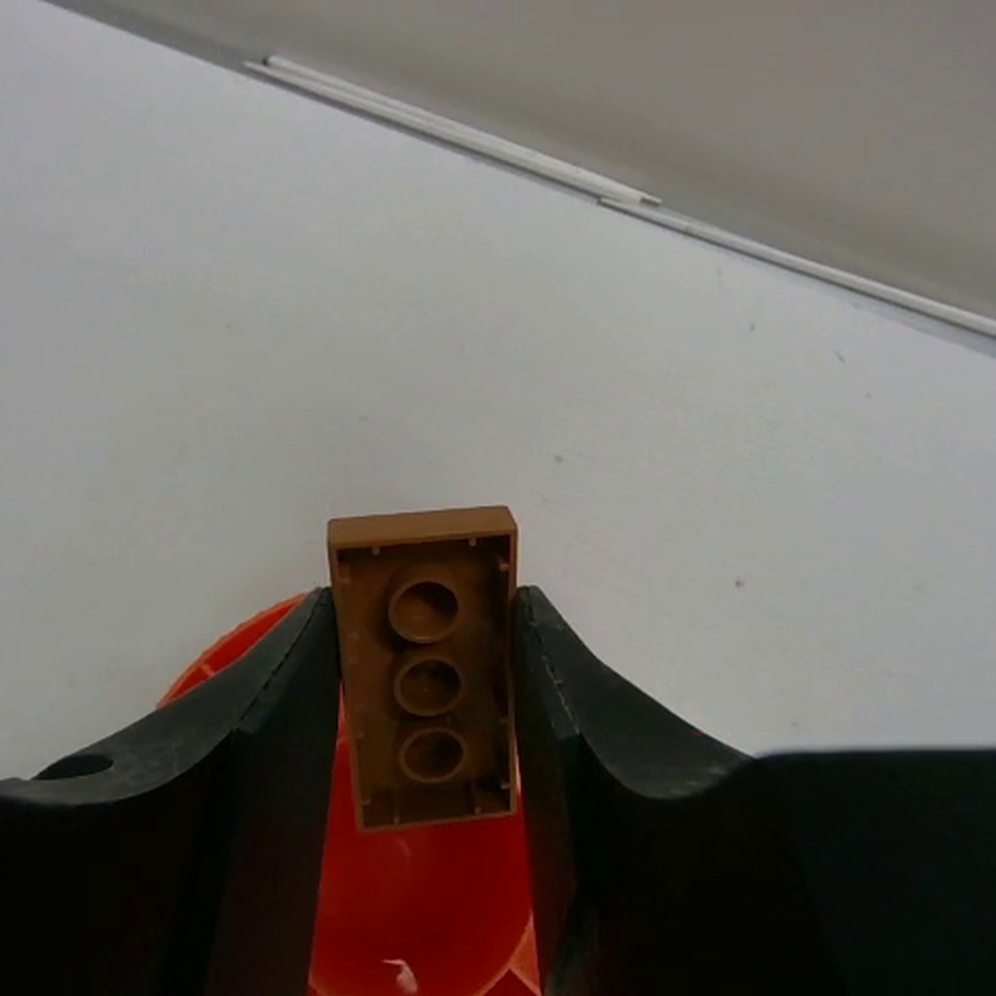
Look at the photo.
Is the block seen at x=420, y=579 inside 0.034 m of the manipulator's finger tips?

Yes.

